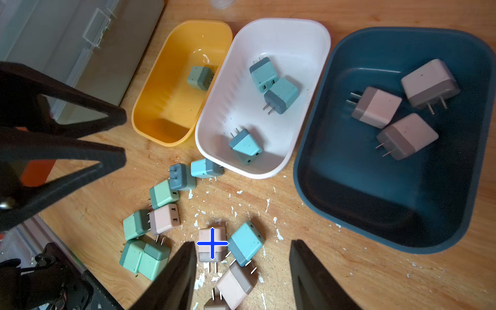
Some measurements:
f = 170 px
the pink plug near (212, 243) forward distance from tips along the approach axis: 0.122 meters
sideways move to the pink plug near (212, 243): left 0.050 meters
